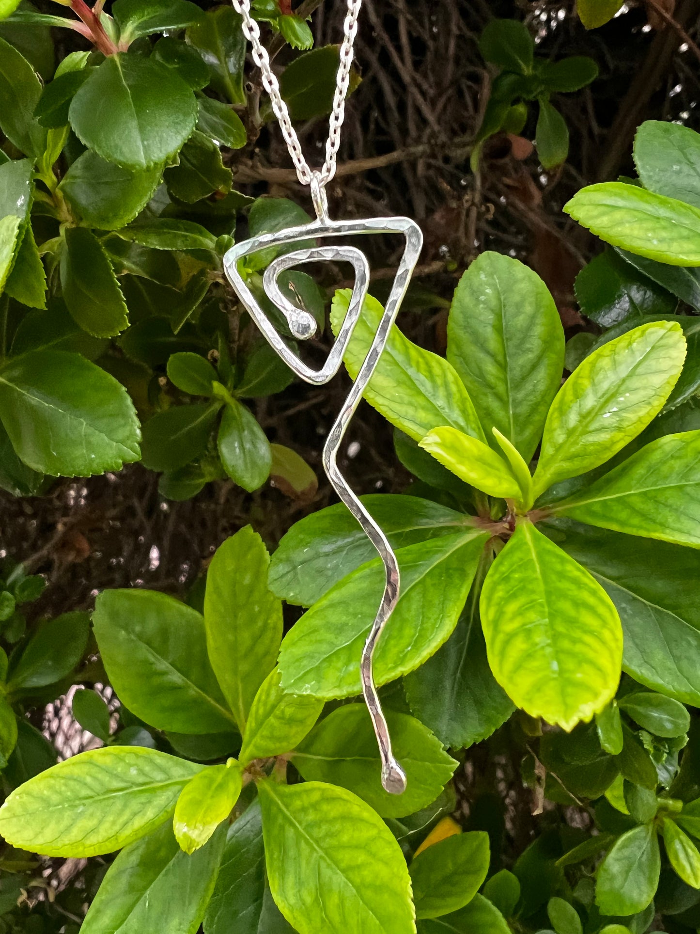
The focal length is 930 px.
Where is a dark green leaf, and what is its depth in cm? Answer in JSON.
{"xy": [363, 763], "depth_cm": 14.7}
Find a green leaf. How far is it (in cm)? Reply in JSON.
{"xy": [356, 614], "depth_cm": 12.6}
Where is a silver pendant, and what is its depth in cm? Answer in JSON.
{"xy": [354, 398], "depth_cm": 11.5}
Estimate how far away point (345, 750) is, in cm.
15.0
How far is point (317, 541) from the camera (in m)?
0.144
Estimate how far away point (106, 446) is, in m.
0.137
